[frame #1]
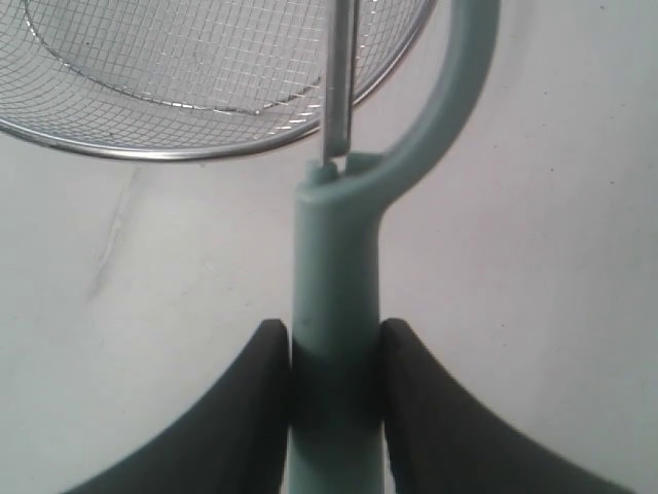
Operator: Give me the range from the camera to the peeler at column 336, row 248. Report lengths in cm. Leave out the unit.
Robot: 10.5
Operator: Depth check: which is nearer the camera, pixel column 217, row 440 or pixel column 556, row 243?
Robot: pixel column 217, row 440
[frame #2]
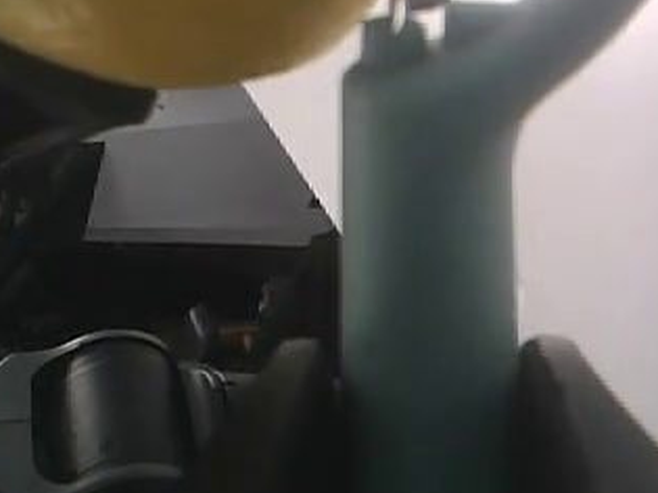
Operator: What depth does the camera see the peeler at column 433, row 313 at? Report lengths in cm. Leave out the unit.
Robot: 10.3
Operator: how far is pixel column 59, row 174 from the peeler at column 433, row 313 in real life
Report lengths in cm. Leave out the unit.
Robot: 162.5
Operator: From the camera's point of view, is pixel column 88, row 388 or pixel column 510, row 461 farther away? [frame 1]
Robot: pixel column 88, row 388
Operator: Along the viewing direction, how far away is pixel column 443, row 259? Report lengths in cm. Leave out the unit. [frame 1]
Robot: 24.9
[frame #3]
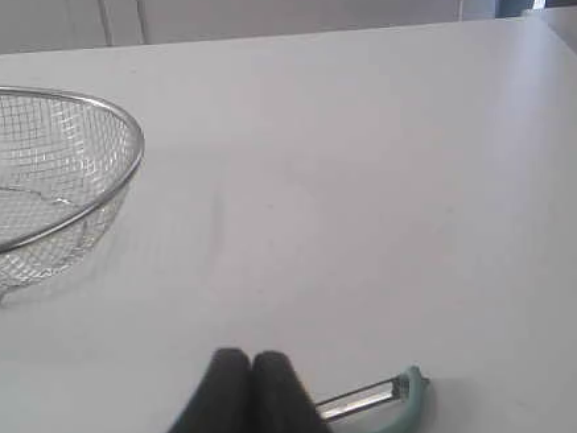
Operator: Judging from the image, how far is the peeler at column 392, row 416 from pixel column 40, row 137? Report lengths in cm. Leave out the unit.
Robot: 31.1
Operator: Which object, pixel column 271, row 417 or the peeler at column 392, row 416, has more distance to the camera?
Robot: peeler at column 392, row 416
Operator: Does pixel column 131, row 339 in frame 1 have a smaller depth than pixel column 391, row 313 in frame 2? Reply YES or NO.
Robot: NO
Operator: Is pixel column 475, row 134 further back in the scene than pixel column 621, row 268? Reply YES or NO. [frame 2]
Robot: NO
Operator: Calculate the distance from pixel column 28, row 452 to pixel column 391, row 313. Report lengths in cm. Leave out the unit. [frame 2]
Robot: 35.8
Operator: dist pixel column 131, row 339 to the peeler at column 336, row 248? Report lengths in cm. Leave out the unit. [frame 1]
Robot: 21.5
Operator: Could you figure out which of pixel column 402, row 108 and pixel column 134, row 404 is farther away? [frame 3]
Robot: pixel column 402, row 108
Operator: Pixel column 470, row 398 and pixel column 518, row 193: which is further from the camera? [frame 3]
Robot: pixel column 518, row 193
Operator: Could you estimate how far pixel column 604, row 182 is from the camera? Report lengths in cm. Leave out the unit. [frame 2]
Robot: 39.2
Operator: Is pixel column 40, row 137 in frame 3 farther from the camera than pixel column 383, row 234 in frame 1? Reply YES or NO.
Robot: YES
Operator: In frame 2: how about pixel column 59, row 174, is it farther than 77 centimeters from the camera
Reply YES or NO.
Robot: YES
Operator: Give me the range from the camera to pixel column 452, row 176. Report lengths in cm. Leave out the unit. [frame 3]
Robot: 44.5
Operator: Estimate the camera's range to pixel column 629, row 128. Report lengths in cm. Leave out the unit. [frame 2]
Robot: 38.2
